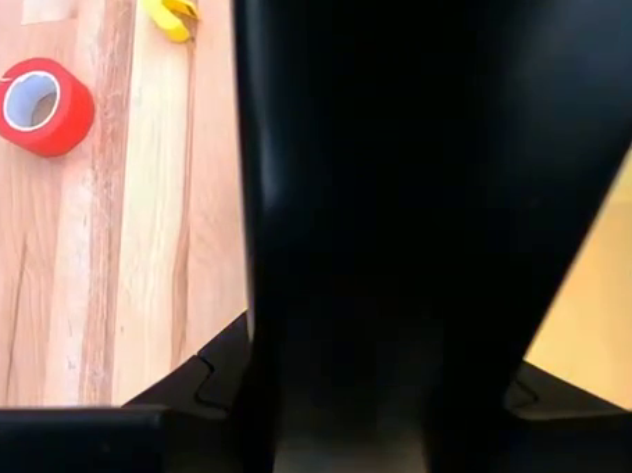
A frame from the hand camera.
The distance between the lens and the surface at 31,22 is 32.5 centimetres.
Of the surface at 57,346 and the black stapler @ 371,319, the shallower in depth is the black stapler @ 371,319.
The Euclidean distance from the surface at 31,22 to the black stapler @ 371,319 measures 38.8 centimetres.
Measured from the camera, the surface at 4,405 is 27.3 centimetres away.
